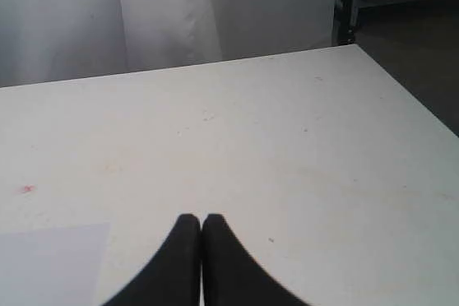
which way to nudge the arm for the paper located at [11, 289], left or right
Left.
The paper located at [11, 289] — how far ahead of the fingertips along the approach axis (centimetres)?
It's 17.2 centimetres.
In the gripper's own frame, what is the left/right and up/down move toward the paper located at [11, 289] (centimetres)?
It's 14.8 centimetres to the left and 14.5 centimetres down in the gripper's frame.
